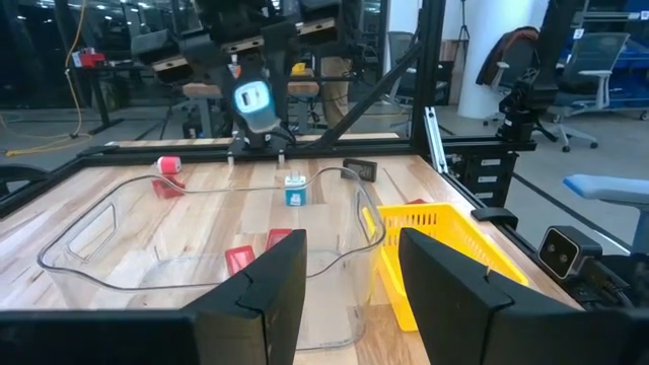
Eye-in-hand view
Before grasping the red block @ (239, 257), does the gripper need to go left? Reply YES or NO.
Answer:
YES
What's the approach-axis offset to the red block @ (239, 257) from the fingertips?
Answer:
Looks like 189 millimeters.
